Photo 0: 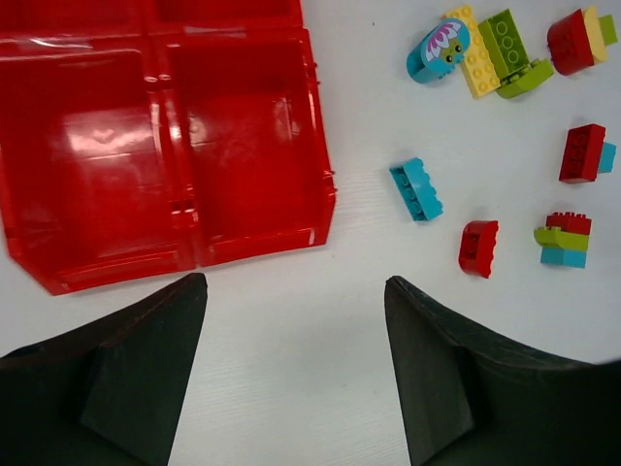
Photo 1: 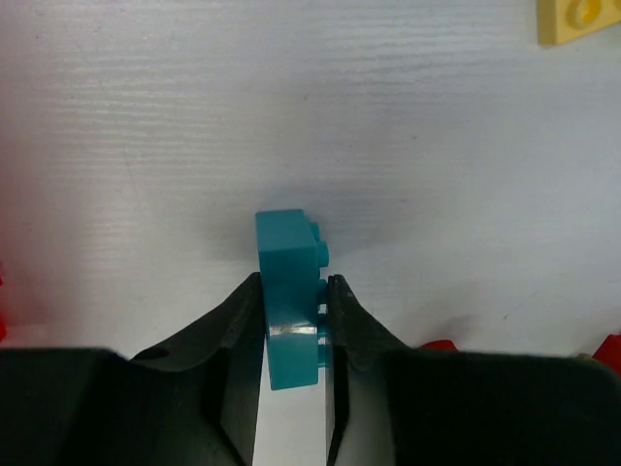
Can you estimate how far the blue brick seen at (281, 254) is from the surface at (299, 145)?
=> 0.041 meters
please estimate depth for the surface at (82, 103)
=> 0.120 meters
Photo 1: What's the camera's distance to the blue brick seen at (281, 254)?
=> 0.122 meters
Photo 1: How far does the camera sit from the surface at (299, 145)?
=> 0.136 meters
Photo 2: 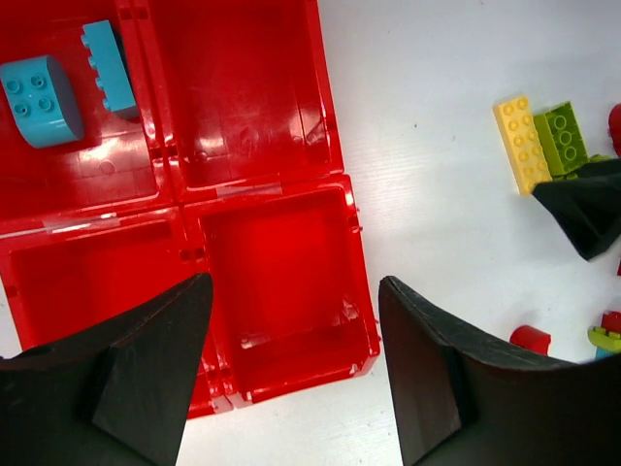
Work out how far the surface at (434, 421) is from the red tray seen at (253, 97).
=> 0.303 meters
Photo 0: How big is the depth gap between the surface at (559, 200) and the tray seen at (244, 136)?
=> 0.088 meters
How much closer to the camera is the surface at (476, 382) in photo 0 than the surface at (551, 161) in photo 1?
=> 0.085 meters
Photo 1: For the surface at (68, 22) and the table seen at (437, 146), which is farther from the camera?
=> The table seen at (437, 146)
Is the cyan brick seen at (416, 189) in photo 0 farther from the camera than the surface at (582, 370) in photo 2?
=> Yep
